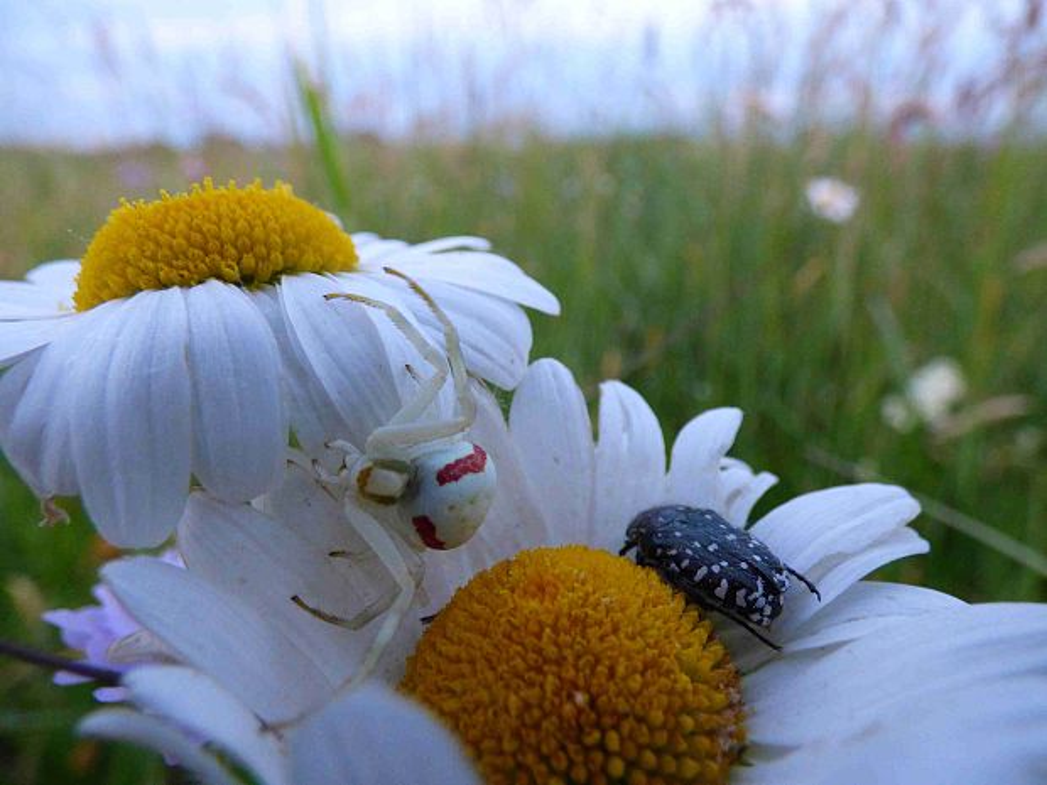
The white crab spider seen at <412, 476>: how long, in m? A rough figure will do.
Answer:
0.02 metres
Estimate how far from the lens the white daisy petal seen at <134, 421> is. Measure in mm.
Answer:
81 millimetres
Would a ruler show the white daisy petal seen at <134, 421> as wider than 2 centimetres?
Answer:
No
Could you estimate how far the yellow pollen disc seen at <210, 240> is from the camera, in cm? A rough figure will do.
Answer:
9 centimetres
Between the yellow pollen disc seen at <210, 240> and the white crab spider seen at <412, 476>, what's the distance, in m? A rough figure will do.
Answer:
0.02 metres
